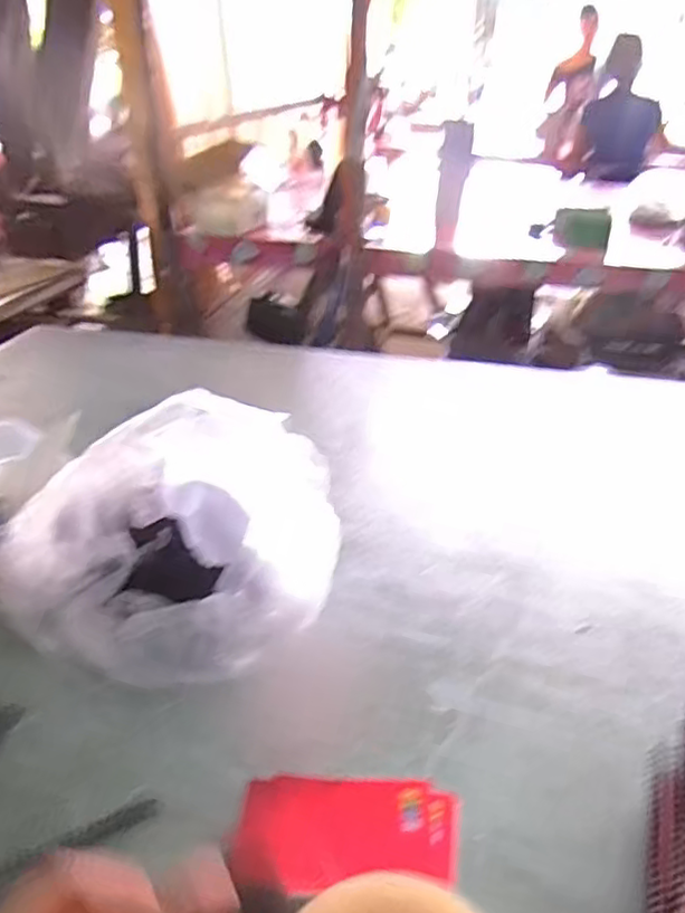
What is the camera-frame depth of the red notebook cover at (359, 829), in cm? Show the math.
Edge pixels: (231, 836), (459, 842)
Actual size across the view ≈ 15.0 cm
Size in pixels = √((459 - 231)² + (842 - 836)²) = 228 px
Focal length ≈ 690 px
Distance from the camera = focal length · actual size / size in pixels = 690 · 15.0 / 228 = 45.4 cm
